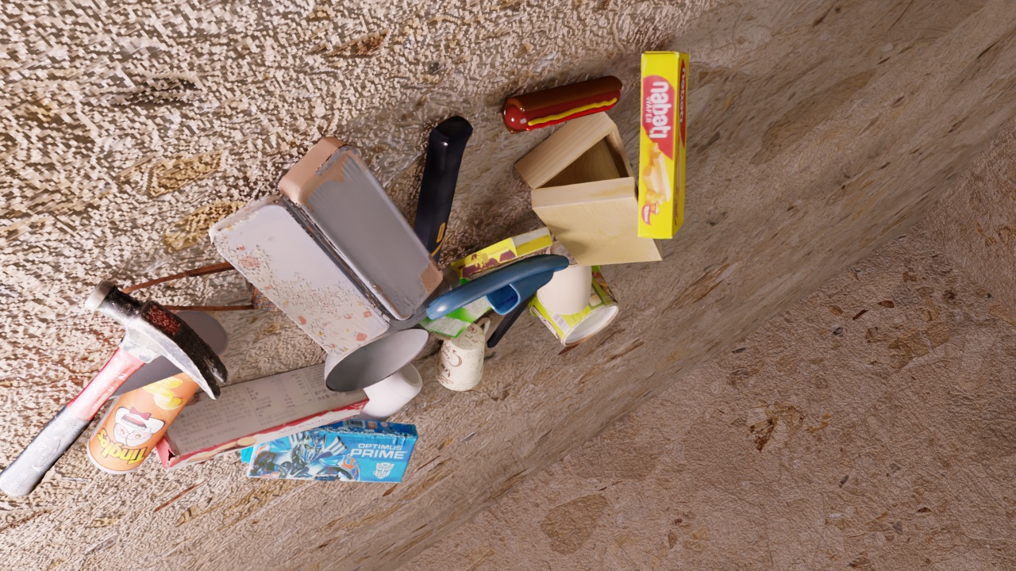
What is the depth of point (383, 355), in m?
0.94
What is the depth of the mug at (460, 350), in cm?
118.3
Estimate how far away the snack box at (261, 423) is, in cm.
93.1
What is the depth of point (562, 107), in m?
0.76
